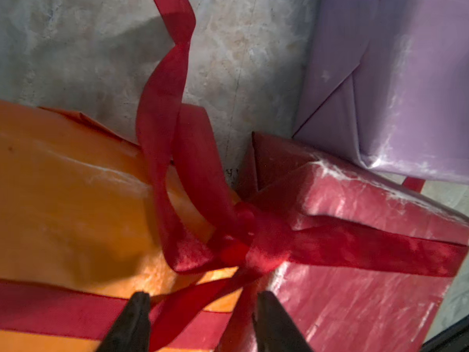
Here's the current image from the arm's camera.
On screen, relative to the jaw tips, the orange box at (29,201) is higher.
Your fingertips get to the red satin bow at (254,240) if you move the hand 2.0 cm right, 1.6 cm up and 1.1 cm forward.
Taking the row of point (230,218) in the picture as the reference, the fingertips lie below it.
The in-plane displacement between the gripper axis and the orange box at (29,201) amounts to 6.3 cm left and 3.0 cm up.
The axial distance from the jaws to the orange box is 1.6 cm.
